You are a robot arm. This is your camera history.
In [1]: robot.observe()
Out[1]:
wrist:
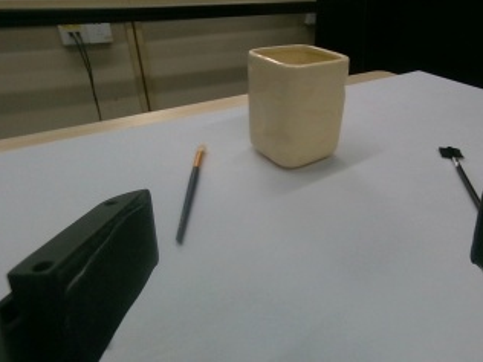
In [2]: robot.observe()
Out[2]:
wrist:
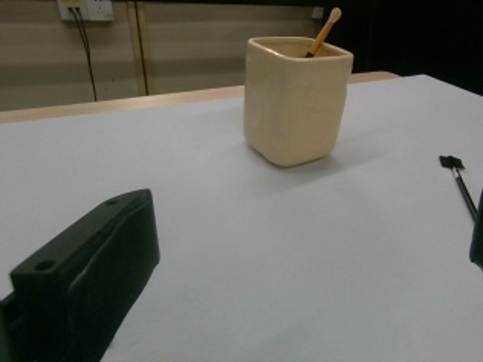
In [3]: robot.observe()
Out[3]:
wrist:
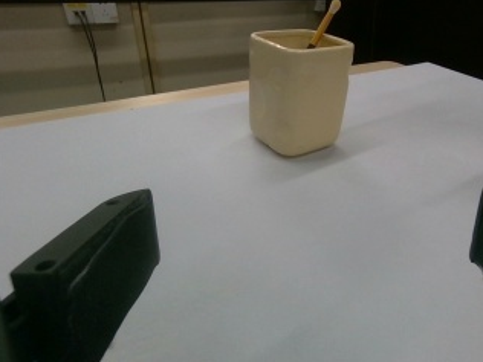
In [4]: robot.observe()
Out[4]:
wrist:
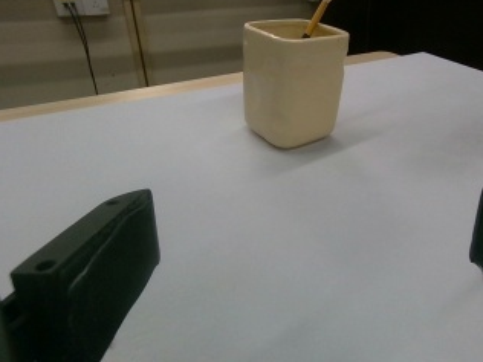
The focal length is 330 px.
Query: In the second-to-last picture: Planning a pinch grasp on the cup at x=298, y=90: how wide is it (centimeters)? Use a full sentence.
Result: The real-world width of the cup at x=298, y=90 is close to 9.7 cm.
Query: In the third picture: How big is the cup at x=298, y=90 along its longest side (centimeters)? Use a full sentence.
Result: The longest visible dimension of the cup at x=298, y=90 is 13.8 cm.
